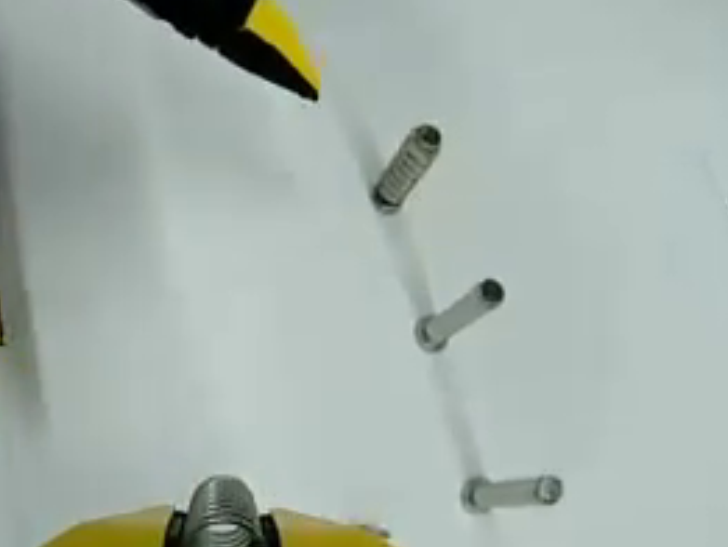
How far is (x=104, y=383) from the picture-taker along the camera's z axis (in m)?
0.22

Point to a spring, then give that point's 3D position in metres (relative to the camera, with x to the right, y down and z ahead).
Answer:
[218,534], at (-0.027, 0.053, 0.109)

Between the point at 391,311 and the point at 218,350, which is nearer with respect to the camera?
the point at 218,350

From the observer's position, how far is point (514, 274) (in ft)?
1.00

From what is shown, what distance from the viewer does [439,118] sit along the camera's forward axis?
0.33m

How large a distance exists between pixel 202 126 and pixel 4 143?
10.0cm

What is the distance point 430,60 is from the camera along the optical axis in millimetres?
346

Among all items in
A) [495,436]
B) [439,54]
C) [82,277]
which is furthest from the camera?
[439,54]

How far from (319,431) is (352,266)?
7.8 centimetres

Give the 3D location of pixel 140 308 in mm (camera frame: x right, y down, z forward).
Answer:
(-94, 15, 237)

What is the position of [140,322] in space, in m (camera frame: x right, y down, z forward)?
(-0.093, 0.021, 0.235)

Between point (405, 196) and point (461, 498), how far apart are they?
0.464ft

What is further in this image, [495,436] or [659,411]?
[659,411]

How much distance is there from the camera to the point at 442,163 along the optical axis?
0.32 metres

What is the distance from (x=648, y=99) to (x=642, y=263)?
0.496 ft

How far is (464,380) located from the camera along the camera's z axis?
27.3 cm

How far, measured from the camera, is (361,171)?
29.7 centimetres

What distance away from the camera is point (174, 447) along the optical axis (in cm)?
22.1
